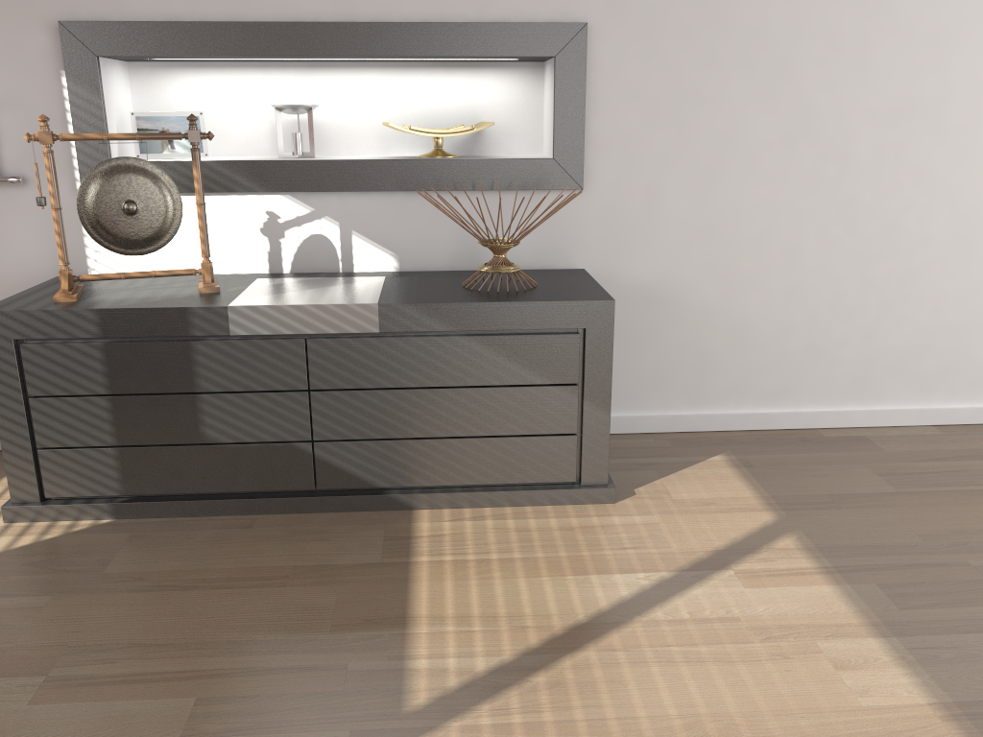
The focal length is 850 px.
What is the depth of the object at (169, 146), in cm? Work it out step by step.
Endpoints: (132, 130), (206, 129)
Actual span: about 24.1 cm
Span in the image = sqrt((206 - 132)^2 + (130 - 129)^2) = 74 px
Depth = focal length * actual span / span in the image = 850 * 24.1 / 74 = 276.8 cm
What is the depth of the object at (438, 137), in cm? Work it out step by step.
Endpoints: (382, 124), (493, 124)
Actual span: about 37.3 cm
Span in the image = 493 - 382 = 111 px
Depth = focal length * actual span / span in the image = 850 * 37.3 / 111 = 285.6 cm
